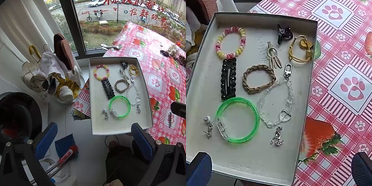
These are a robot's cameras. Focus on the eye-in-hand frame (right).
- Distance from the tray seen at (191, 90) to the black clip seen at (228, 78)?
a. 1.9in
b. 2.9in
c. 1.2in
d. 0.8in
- b.
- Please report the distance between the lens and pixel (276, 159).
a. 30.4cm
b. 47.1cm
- a.
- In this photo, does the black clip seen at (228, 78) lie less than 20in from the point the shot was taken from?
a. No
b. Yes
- b.
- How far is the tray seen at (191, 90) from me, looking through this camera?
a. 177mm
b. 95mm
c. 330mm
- c.
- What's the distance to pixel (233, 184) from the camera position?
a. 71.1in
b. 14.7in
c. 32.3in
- c.
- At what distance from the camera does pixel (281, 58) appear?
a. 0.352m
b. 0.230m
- a.
